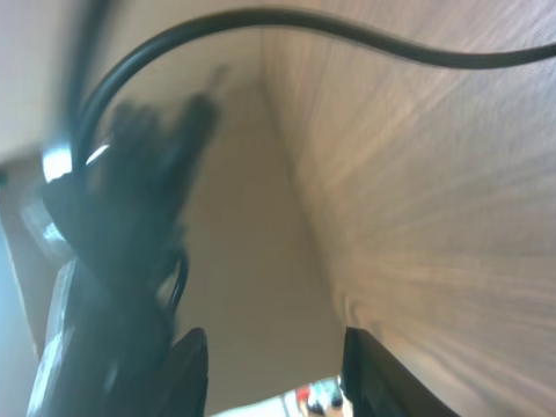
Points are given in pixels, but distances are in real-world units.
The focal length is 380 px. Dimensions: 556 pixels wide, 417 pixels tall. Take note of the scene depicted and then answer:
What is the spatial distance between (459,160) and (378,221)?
0.671 ft

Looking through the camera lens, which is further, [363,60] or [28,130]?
[28,130]

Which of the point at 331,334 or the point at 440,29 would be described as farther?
the point at 331,334

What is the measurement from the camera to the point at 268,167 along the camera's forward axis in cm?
96.7

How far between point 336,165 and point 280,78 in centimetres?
28.2

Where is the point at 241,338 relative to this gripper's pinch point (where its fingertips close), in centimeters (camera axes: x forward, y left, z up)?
(82.6, 9.0, -28.5)

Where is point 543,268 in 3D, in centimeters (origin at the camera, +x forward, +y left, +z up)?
(23.0, -16.5, -3.7)

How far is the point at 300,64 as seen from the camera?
1.950ft

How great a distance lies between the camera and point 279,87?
78.3cm

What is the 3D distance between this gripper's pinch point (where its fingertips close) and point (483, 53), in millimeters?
221

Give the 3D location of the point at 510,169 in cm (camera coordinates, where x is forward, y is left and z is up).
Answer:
(23.3, -14.6, 2.4)

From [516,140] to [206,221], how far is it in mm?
804

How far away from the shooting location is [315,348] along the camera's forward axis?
36.12 inches

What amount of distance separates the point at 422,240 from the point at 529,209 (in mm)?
152

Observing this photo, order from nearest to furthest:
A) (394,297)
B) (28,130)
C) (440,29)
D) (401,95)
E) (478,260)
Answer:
1. (440,29)
2. (478,260)
3. (401,95)
4. (394,297)
5. (28,130)

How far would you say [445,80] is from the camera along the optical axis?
0.873ft

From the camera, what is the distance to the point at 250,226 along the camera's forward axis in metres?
0.95

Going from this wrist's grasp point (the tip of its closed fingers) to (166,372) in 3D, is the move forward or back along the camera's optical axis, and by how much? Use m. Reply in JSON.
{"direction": "back", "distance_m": 0.027}

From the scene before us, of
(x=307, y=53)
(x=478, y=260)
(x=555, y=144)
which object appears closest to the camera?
(x=555, y=144)

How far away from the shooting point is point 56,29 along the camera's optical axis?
634 mm

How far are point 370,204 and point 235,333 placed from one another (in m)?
0.58

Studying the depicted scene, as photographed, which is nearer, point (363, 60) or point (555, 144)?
point (555, 144)

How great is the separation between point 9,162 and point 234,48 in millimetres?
668

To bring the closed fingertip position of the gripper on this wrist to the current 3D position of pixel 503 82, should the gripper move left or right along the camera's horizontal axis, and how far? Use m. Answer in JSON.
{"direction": "right", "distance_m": 0.132}

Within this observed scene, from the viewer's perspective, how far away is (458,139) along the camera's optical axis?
0.896 ft

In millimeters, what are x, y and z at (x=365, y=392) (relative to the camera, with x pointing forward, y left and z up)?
(76, -18, -38)

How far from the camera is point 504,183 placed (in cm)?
24.1
